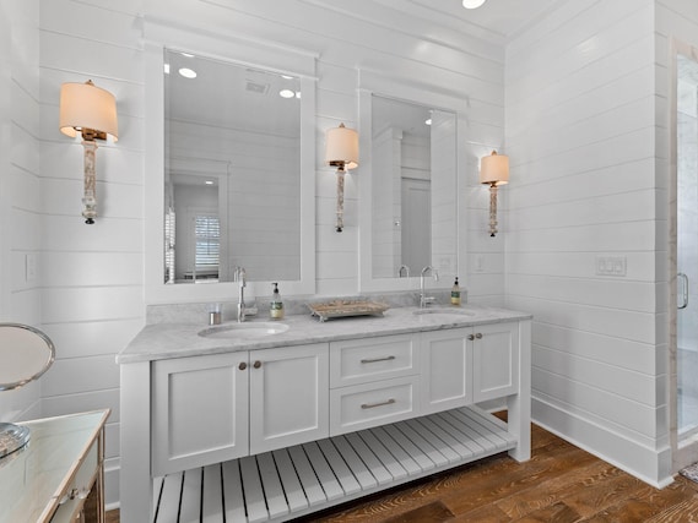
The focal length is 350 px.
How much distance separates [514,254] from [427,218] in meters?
0.81

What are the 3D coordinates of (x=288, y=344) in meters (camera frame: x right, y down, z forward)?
(-0.26, 0.36, 1.50)

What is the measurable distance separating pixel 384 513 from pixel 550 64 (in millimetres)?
2971

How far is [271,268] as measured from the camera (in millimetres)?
2053

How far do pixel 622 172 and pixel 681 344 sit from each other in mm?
1101

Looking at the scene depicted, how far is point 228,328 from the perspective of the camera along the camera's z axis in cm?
180

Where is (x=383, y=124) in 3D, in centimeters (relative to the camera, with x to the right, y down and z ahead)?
(23, -93, 235)

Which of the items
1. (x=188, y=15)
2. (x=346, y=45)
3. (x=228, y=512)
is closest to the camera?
(x=228, y=512)

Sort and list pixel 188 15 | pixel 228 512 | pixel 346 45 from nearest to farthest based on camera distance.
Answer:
pixel 228 512
pixel 188 15
pixel 346 45

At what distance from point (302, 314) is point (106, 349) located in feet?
3.30

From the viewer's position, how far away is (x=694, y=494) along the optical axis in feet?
5.69

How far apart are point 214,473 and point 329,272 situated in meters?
1.22

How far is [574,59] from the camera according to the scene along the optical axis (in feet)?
7.40

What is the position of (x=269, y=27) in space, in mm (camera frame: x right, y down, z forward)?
(-465, -1370, 2036)

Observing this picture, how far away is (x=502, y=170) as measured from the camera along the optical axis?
252 centimetres

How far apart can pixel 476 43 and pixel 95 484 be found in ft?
10.8

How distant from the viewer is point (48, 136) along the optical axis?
165cm

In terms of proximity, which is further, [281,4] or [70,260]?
[281,4]

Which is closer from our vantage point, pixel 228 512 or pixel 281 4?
pixel 228 512

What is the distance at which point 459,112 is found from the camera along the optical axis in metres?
2.58

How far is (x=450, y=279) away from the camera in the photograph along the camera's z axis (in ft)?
8.38

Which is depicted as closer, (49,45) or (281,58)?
(49,45)

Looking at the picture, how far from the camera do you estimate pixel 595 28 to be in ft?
6.95
